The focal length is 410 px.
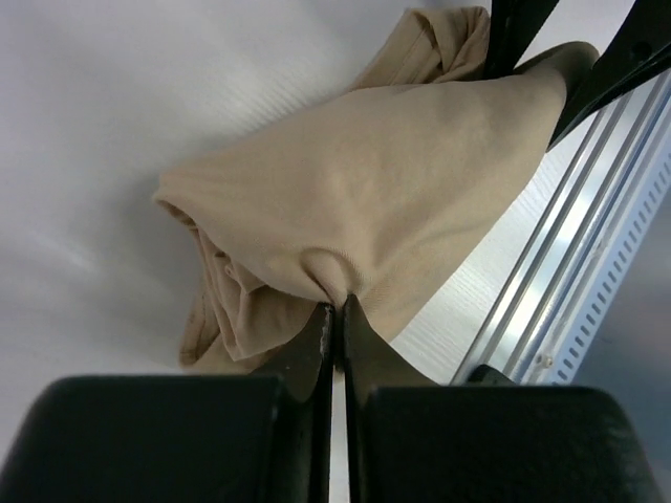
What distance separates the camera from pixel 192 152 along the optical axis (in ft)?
0.611

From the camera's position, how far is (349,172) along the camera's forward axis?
15.8 cm

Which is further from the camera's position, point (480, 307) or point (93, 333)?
point (480, 307)

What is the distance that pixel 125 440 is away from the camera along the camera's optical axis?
0.031 m

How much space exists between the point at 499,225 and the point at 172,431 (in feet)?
0.949

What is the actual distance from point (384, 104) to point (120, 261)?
0.135 meters

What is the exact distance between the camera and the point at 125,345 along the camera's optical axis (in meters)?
0.185

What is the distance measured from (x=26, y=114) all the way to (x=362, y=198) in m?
0.133

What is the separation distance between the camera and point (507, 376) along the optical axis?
1.040ft

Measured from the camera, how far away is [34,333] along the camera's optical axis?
168 mm

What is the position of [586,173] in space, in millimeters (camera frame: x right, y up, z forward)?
(198, 64, 328)

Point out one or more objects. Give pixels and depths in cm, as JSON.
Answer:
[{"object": "roll", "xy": [367, 178], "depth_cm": 15.9}, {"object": "tan t-shirt", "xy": [388, 189], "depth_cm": 16.0}]

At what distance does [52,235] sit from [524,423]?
0.190 metres

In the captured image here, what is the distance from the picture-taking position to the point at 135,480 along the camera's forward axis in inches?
1.16

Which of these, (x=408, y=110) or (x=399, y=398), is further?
(x=408, y=110)

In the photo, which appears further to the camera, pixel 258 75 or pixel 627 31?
pixel 258 75

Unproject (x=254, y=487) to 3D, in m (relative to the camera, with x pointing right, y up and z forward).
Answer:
(-0.007, -0.018, 0.031)

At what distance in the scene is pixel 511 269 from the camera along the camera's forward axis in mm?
303
